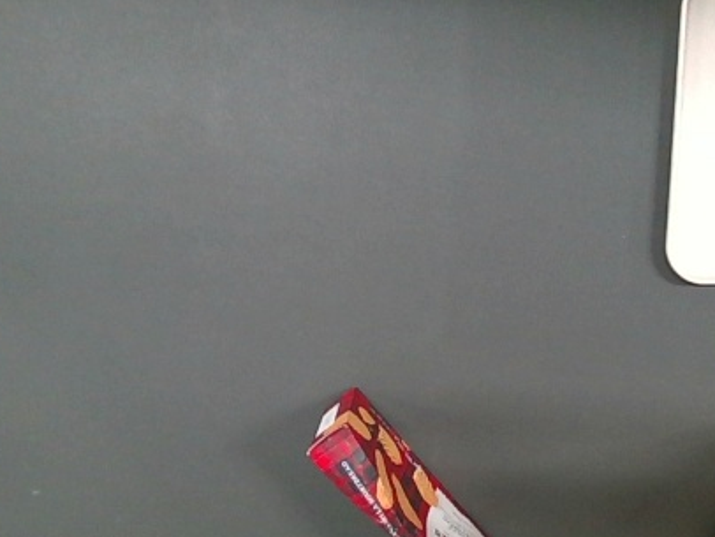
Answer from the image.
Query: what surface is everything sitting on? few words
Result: Plain dark grey surface
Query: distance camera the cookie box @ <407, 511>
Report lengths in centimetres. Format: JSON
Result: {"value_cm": 54.7}
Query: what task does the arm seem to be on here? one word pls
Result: Picking
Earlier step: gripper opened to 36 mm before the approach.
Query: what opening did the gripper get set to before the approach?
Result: The gripper was opened to 36 mm.
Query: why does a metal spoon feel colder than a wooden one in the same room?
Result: Metal conducts heat away from your hand faster than wood does.
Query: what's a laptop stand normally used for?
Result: It raises a laptop to a more comfortable viewing height.
